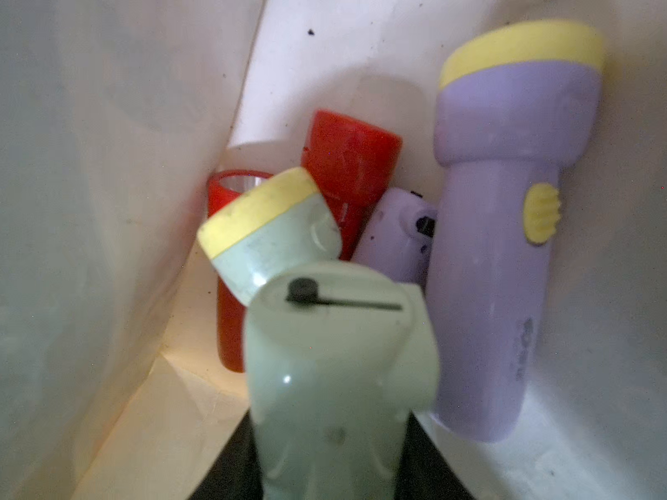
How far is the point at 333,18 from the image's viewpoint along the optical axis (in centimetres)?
13.0

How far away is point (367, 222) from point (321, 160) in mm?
35

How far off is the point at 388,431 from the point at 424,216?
0.260 ft

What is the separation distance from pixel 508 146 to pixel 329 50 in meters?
0.090

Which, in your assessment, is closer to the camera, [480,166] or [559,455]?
[480,166]

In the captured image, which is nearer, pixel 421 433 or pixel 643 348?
pixel 421 433

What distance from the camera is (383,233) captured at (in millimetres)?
128

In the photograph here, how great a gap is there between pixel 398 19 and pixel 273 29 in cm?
5.9

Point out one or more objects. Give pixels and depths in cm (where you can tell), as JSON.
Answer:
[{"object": "bag", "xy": [45, 217]}, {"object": "pale green flashlight", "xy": [339, 346]}, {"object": "half-hidden lavender flashlight", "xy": [392, 238], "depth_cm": 12.6}]

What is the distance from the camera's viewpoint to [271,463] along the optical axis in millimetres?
71

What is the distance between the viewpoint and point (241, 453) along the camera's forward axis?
70 mm

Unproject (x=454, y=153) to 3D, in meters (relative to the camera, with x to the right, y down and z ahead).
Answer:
(0.044, -0.033, 0.105)

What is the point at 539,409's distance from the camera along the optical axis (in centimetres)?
13.5

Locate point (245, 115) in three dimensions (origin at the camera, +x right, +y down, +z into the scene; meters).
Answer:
(-0.048, -0.068, 0.148)

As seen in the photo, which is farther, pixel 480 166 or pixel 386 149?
pixel 386 149

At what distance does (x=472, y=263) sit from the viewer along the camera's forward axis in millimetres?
103

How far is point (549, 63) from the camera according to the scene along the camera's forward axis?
3.50 inches

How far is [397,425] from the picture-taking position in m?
0.074
